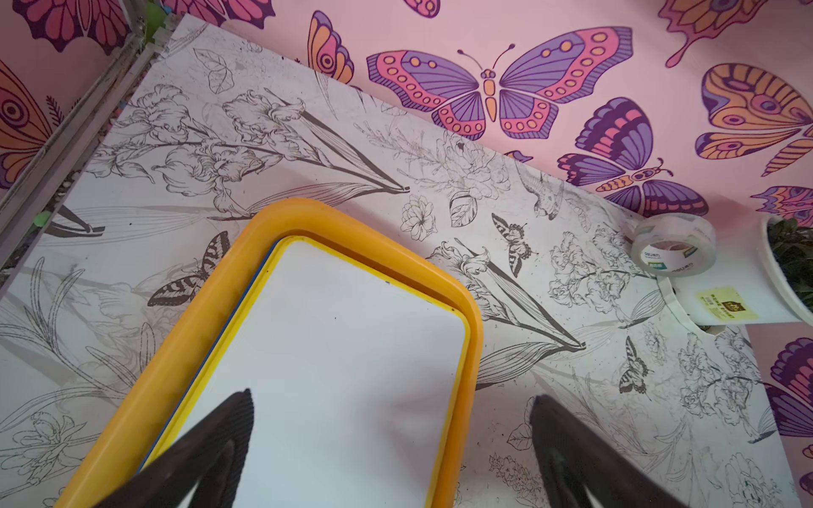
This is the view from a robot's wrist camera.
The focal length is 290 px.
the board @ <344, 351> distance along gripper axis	13.7 cm
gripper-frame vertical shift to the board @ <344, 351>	Down: 11.3 cm
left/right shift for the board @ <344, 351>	Left: 4.6 cm
